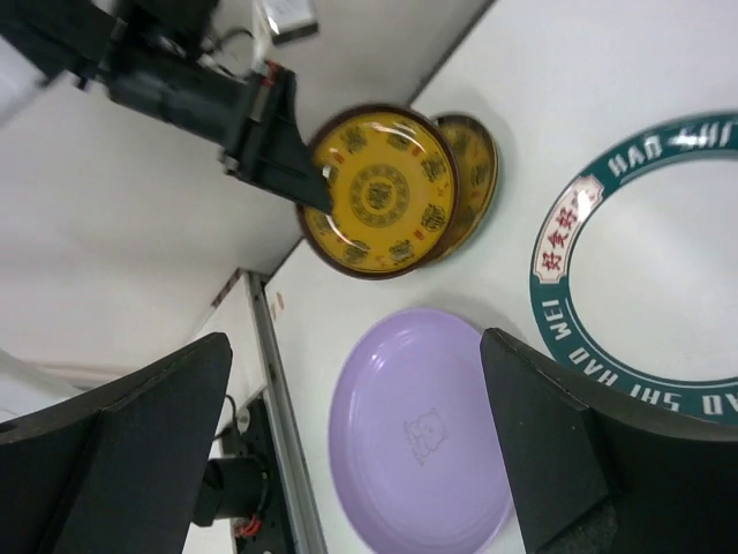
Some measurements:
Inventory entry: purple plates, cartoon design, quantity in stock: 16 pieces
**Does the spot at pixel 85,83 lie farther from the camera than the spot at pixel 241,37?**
no

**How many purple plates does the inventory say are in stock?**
The inventory lists 16 pieces in stock.

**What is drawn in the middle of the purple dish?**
It has a faint outline of a small cartoon animal.

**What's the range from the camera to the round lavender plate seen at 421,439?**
about 14.7 in

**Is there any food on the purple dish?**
No, it's empty.

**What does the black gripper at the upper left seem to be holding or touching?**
A yellow patterned plate.

